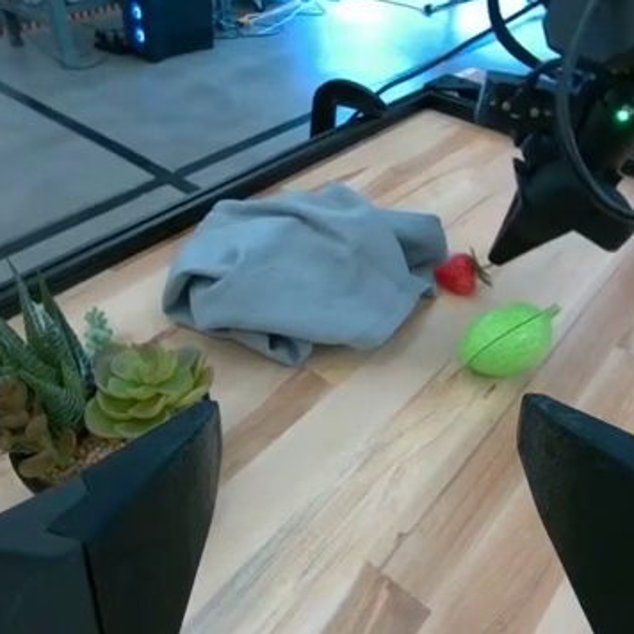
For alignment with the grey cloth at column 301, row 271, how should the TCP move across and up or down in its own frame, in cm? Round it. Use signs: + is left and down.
(2, 5)

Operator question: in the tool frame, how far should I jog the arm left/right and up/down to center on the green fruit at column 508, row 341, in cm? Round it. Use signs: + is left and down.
(-12, 9)

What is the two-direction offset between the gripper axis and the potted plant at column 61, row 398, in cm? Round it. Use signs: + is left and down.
(13, 7)

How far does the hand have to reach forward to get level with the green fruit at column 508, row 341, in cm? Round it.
27

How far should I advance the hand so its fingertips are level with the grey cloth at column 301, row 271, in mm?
308

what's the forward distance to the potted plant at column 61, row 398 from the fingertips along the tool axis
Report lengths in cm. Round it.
14

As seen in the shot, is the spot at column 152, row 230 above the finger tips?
yes

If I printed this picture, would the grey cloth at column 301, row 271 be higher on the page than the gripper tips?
yes

